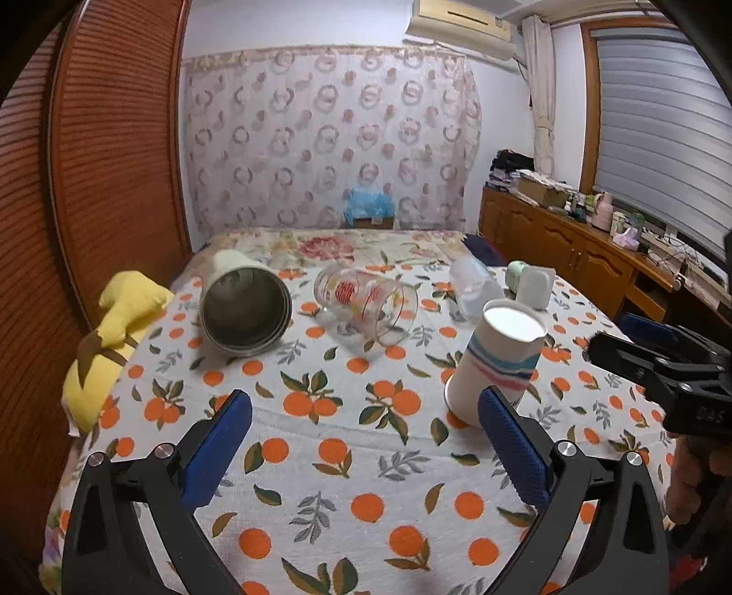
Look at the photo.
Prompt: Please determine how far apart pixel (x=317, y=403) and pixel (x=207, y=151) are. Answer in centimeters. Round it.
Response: approx 227 cm

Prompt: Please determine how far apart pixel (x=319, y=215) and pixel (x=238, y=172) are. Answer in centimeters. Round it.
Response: approx 74 cm

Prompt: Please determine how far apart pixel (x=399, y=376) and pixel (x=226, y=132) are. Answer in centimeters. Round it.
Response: approx 224 cm

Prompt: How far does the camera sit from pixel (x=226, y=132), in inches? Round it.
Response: Depth: 63 in.

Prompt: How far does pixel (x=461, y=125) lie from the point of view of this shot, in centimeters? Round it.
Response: The camera is 178 cm from pixel (x=461, y=125).

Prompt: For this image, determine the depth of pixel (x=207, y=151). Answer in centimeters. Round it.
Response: Somewhere near 165 cm.

